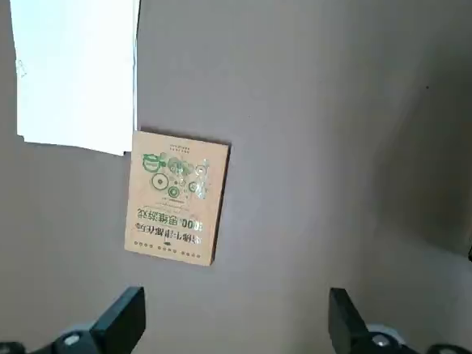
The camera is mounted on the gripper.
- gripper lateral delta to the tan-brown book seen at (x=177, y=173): left by 13.9 cm
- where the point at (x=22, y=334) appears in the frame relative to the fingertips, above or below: below
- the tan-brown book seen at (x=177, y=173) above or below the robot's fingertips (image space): above
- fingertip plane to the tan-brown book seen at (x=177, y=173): 41.5 cm
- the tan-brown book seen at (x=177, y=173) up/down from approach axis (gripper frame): up by 2.9 cm
